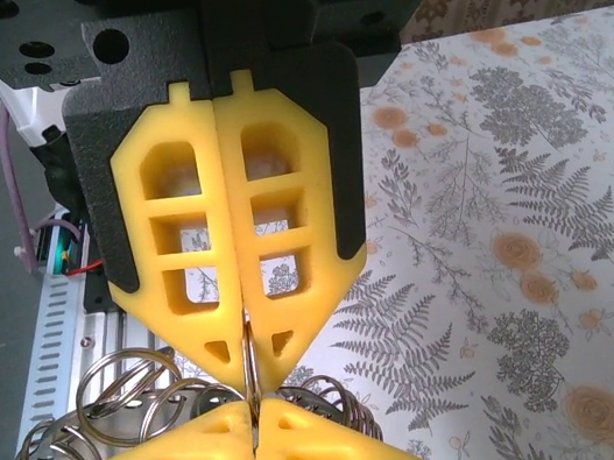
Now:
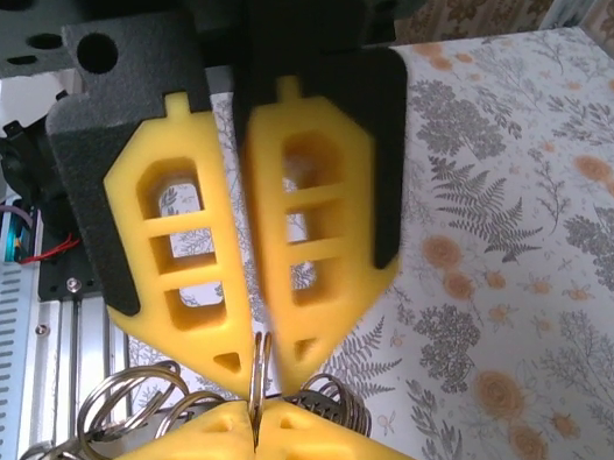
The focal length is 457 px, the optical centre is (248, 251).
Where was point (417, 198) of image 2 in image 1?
[484, 193]
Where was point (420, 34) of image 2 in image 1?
[478, 21]
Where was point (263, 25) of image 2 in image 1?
moved
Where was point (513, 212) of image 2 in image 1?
[601, 204]
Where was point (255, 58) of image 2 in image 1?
moved
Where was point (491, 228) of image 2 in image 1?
[574, 223]
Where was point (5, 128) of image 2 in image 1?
[44, 134]
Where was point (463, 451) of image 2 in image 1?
out of view
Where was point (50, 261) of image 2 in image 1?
[96, 272]
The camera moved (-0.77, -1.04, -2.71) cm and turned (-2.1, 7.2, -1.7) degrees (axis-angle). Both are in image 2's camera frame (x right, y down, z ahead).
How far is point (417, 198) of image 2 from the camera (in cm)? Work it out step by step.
Match in image 1: (484, 193)
Lens distortion: small
Without the rotation = (484, 193) rotated by (2.1, -7.2, 1.7) degrees = (418, 185)
Disparity in y = 185 - 198 = -13 px
Pixels from centre = 185 - 251 = -66 px
Depth = (focal length * move down - pixels from centre * move ahead) / disparity = (457 * (-1.04) - (-66) * (-2.71)) / (-13) = (-475.28 - 178.86) / (-13) = -654.14 / (-13) = 50.3 cm
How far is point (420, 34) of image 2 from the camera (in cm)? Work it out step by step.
Match in image 1: (478, 21)
Lens distortion: small
Without the rotation = (478, 21) rotated by (2.1, -7.2, 1.7) degrees = (420, 19)
Disparity in y = 19 - 34 = -15 px
Pixels from centre = 19 - 251 = -232 px
Depth = (focal length * move down - pixels from centre * move ahead) / disparity = (457 * (-1.04) - (-232) * (-2.71)) / (-15) = (-475.28 - 628.72) / (-15) = -1104 / (-15) = 73.6 cm
